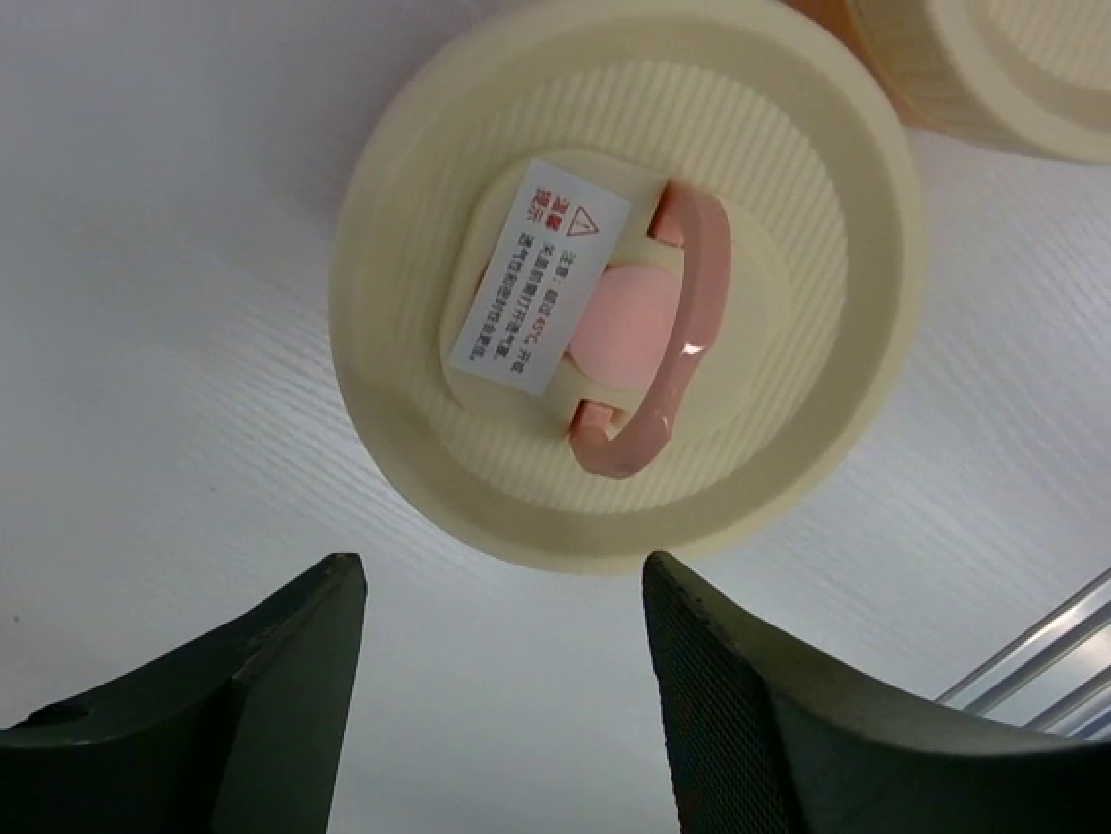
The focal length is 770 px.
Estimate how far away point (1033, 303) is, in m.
0.22
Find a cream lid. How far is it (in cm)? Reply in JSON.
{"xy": [732, 99], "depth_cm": 13.2}
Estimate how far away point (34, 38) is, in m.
0.17
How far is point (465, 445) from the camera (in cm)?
15.9
